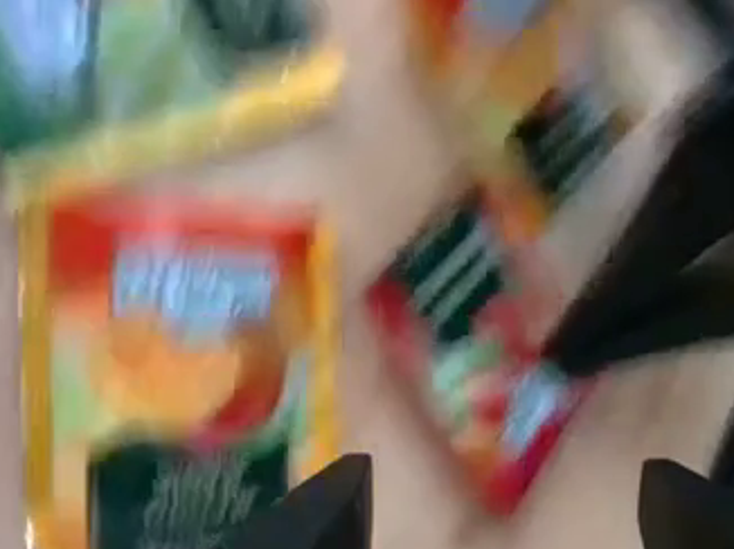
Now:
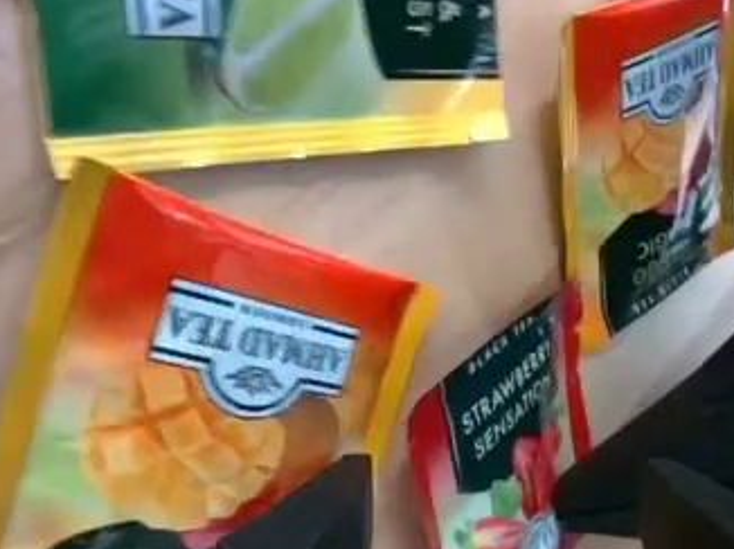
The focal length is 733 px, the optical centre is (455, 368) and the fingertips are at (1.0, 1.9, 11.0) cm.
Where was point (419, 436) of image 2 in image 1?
[385, 306]
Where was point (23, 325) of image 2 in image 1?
[19, 318]
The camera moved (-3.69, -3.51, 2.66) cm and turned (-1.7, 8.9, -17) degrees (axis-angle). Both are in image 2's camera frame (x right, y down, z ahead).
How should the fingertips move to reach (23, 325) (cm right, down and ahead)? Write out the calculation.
Match in image 1: (19, 318)
Lens distortion: small
With the camera's turn undone = (19, 318) rotated by (1.7, -8.9, 17) degrees = (-111, 131)
Shift in y = 131 - 325 = -194 px
Pixels from centre = 131 - 368 = -237 px
Depth = (focal length * move down - pixels from centre * move ahead) / shift = (733 * (-3.51) - (-237) * 2.66) / (-194) = (-2572.83 - (-630.42)) / (-194) = -1942.41 / (-194) = 10.0 cm
Right of the camera = (x - centre x) * depth / focal length = (23 - 455) * 10.0 / 733 = -5.9 cm
Down from the camera = (y - centre y) * depth / focal length = (325 - 368) * 10.0 / 733 = -0.6 cm
From the fingertips = (right, down, depth) - fingertips = (-5.9, -0.6, 10.0) - (1.0, 1.9, 11.0) = (-6.9, -2.5, -1.0) cm
Between the fingers? no
